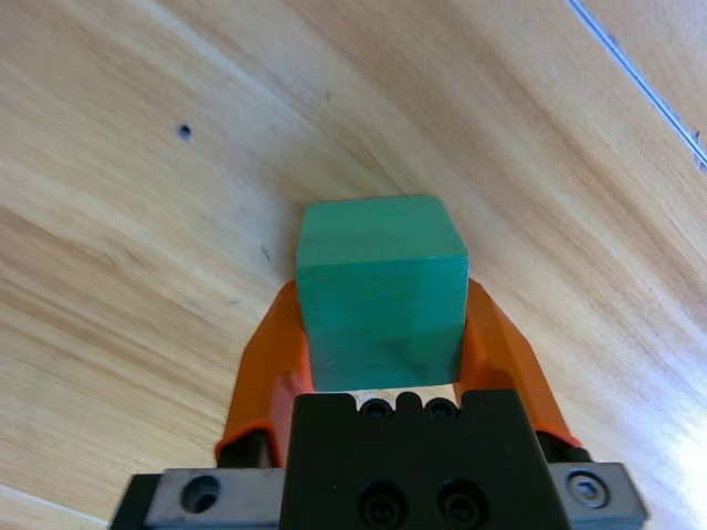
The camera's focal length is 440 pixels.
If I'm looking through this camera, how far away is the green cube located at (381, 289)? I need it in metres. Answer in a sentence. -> The green cube located at (381, 289) sits 0.101 m from the camera.
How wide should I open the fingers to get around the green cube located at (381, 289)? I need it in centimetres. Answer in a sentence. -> The width across the green cube located at (381, 289) works out to 3.9 cm.
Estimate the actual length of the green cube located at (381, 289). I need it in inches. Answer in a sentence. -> The estimated length of the green cube located at (381, 289) is 2.2 in.
